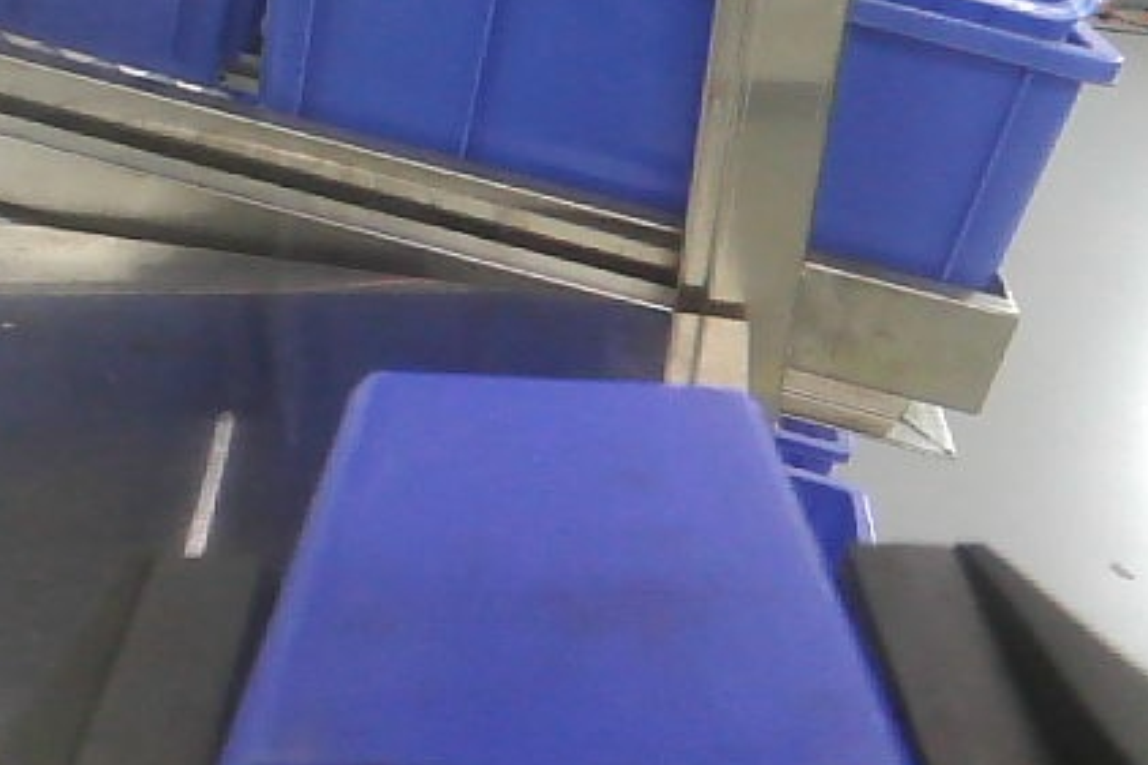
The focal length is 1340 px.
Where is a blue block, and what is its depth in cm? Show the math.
Location: (564, 725)
Edges: (254, 673), (871, 673)
Size in pixels = 871 − 254 = 617 px
Real size ≈ 3.9 cm
Depth = focal length × real size / size in pixels = 1340 × 3.9 / 617 = 8.5 cm
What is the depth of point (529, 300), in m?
0.73
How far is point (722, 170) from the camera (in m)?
0.70
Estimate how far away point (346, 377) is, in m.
0.63
